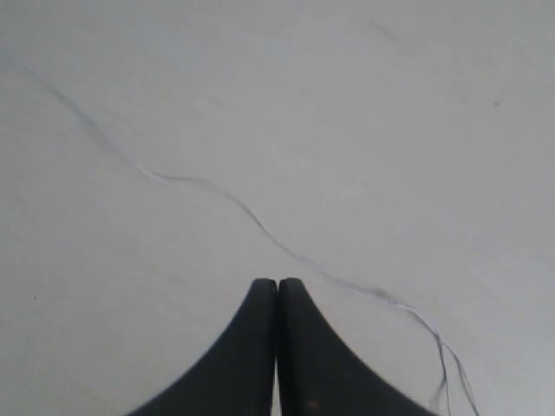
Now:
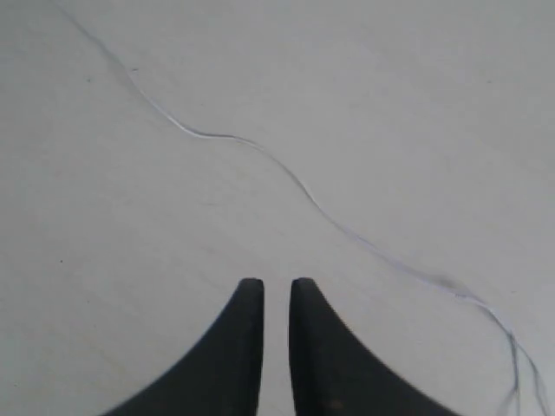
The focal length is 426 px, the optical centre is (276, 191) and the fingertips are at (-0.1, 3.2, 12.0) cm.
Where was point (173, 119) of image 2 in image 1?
[139, 165]
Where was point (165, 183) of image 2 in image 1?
[133, 222]
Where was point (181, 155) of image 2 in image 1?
[147, 197]
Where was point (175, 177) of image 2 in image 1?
[142, 216]
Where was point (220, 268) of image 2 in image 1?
[185, 295]
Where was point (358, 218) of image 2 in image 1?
[304, 242]
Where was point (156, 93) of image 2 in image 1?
[123, 143]
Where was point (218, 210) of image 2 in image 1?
[181, 243]
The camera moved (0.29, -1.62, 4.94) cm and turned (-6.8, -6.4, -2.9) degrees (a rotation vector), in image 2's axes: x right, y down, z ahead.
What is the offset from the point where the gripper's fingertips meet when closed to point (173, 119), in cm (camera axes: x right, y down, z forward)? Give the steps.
Same point in image 1: (139, 165)
Lens distortion: small
With the camera's turn undone = (139, 165) rotated by (6.8, 6.4, 2.9) degrees = (191, 109)
Shift in x = 191 - 173 = 18 px
Pixels from centre = 191 - 276 = -85 px
Depth = (focal length × move right - pixels from centre × move ahead) / shift = (426 × 0.29 - (-85) × 4.94) / 18 = (123.54 - (-419.9)) / 18 = 543.44 / 18 = 30.2 cm
Right of the camera = (x - centre x) × depth / focal length = (173 - 276) × 30.2 / 426 = -7.3 cm
Down from the camera = (y - centre y) × depth / focal length = (119 - 191) × 30.2 / 426 = -5.1 cm
Offset = (right, down, depth) - fingertips = (-7.3, -5.1, 30.2) - (-0.1, 3.2, 12.0) = (-7.2, -8.3, 18.2) cm
Between the fingers? no
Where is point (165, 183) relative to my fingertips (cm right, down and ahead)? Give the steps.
Same point in image 1: (133, 222)
Lens distortion: small
With the camera's turn undone = (133, 222) rotated by (6.8, 6.4, 2.9) degrees = (184, 165)
Shift in x = 184 - 165 = 19 px
Pixels from centre = 184 - 276 = -92 px
Depth = (focal length × move right - pixels from centre × move ahead) / shift = (426 × 0.29 - (-92) × 4.94) / 19 = (123.54 - (-454.48)) / 19 = 578.02 / 19 = 30.4 cm
Right of the camera = (x - centre x) × depth / focal length = (165 - 276) × 30.4 / 426 = -7.9 cm
Down from the camera = (y - centre y) × depth / focal length = (183 - 191) × 30.4 / 426 = -0.6 cm
Offset = (right, down, depth) - fingertips = (-7.9, -0.6, 30.4) - (-0.1, 3.2, 12.0) = (-7.8, -3.8, 18.4) cm
Between the fingers? no
